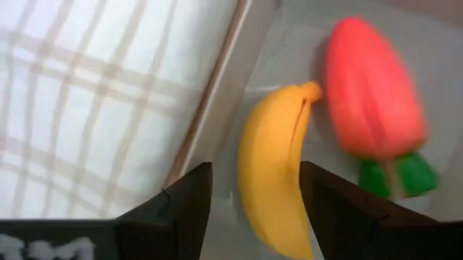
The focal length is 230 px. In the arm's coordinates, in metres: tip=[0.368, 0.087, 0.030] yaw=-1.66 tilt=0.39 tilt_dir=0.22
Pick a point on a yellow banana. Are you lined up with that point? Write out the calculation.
Yellow banana: at (271, 170)
Spot straight below the gripper: (255, 170)
Offset right in the picture ≈ 0.008 m
Offset up in the picture ≈ 0.001 m
Picture right, in the arm's axes = (cos(yaw), sin(yaw)) = (cos(-1.66), sin(-1.66)) = (-0.089, -0.996)
Picture up, in the arm's axes = (-sin(yaw), cos(yaw)) = (0.996, -0.089)
Move = offset right × picture right + offset up × picture up = 0.008 × (-0.089, -0.996) + 0.001 × (0.996, -0.089) = (0.000, -0.008) m
New position = tip + move = (0.368, 0.087) + (0.000, -0.008) = (0.368, 0.079) m
Length of the move = √(0.000² + (-0.008)²) = 0.008 m
Lined up (within 0.02 m)? 0.008 < 0.02, so yes
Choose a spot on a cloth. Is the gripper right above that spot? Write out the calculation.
Cloth: at (95, 94)
Spot straight below the gripper: (255, 170)
Offset right in the picture ≈ -0.086 m
Offset up in the picture ≈ 0.039 m
Picture right, in the arm's axes = (cos(yaw), sin(yaw)) = (cos(-1.66), sin(-1.66)) = (-0.089, -0.996)
Picture up, in the arm's axes = (-sin(yaw), cos(yaw)) = (0.996, -0.089)
Move = offset right × picture right + offset up × picture up = -0.086 × (-0.089, -0.996) + 0.039 × (0.996, -0.089) = (0.046, 0.082) m
New position = tip + move = (0.368, 0.087) + (0.046, 0.082) = (0.414, 0.169) m
Length of the move = √(0.046² + 0.082²) = 0.094 m
Lined up (within 0.02 m)? 0.094 ≥ 0.02, so no
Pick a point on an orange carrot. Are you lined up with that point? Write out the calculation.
Orange carrot: at (372, 86)
Spot straight below the gripper: (255, 170)
Offset right in the picture ≈ 0.050 m
Offset up in the picture ≈ 0.038 m
Picture right, in the arm's axes = (cos(yaw), sin(yaw)) = (cos(-1.66), sin(-1.66)) = (-0.089, -0.996)
Picture up, in the arm's axes = (-sin(yaw), cos(yaw)) = (0.996, -0.089)
Move = offset right × picture right + offset up × picture up = 0.050 × (-0.089, -0.996) + 0.038 × (0.996, -0.089) = (0.033, -0.053) m
New position = tip + move = (0.368, 0.087) + (0.033, -0.053) = (0.401, 0.034) m
Length of the move = √(0.033² + (-0.053)²) = 0.062 m
Lined up (within 0.02 m)? 0.062 ≥ 0.02, so no
